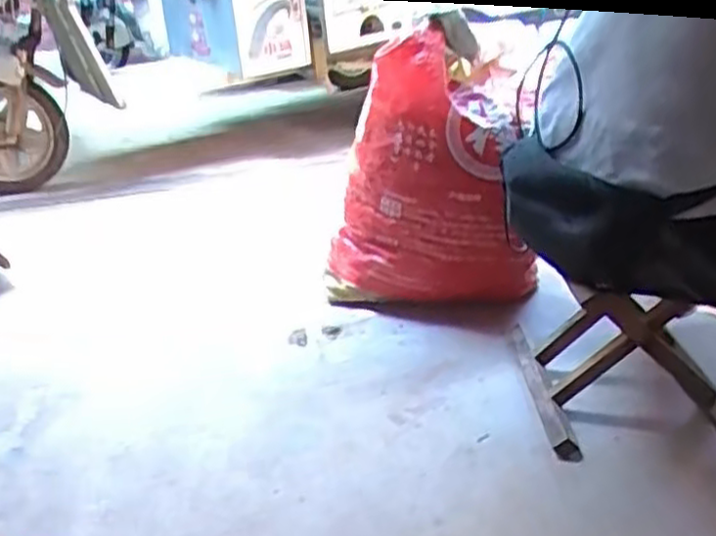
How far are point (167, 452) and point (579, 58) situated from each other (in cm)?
78.3

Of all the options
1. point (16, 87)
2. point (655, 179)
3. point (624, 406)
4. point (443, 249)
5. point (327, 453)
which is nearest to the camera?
point (655, 179)

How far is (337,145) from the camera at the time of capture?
2460mm

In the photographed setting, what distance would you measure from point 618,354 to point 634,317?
6.4 cm

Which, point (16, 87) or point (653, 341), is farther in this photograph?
point (16, 87)

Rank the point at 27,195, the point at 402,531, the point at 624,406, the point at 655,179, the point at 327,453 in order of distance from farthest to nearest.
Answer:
the point at 27,195, the point at 624,406, the point at 327,453, the point at 402,531, the point at 655,179

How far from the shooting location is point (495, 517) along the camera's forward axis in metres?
1.001

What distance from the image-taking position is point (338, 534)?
3.316ft

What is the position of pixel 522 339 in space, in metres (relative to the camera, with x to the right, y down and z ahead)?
(0.285, 0.124, 1.309)

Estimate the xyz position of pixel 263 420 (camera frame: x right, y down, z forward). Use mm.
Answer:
(-150, 241, 1200)

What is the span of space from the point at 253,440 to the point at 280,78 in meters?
1.649

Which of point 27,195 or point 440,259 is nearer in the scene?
point 440,259

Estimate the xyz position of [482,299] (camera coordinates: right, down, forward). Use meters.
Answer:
(0.239, 0.061, 1.448)

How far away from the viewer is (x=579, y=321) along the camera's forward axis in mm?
1210

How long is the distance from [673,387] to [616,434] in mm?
162

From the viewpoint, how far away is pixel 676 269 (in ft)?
3.116

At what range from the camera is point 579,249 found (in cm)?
96.9

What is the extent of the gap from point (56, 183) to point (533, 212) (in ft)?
4.594

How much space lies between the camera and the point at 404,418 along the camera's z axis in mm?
1179

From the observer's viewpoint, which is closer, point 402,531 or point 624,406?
point 402,531

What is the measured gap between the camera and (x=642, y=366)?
1.209 metres

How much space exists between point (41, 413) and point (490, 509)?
72.3 cm

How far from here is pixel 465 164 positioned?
1.343m
